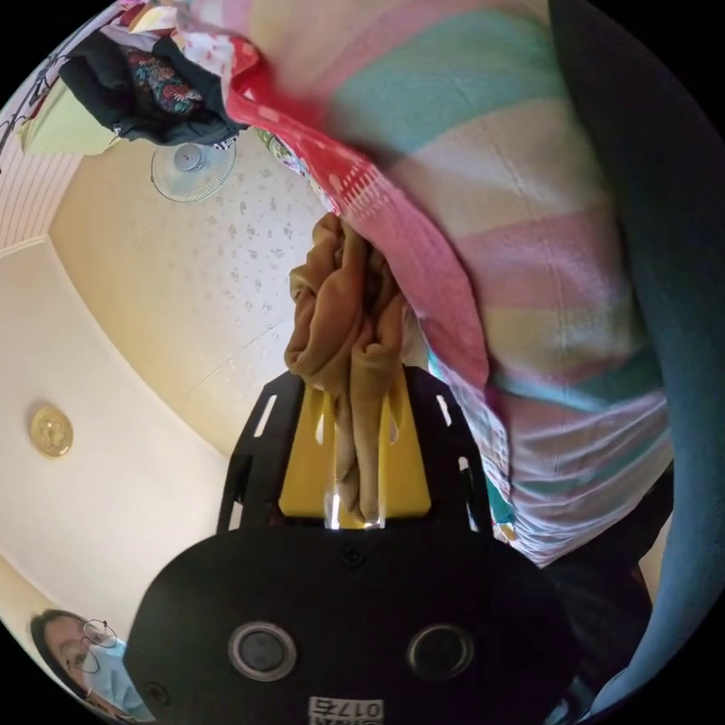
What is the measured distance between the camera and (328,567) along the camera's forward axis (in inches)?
1.58

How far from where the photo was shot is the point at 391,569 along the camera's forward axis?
0.040 meters

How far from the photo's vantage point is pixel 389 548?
44 mm

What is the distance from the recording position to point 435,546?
1.75 inches

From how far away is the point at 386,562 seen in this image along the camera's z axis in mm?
42

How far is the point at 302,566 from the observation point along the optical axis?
0.131ft

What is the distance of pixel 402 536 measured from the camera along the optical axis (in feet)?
0.152
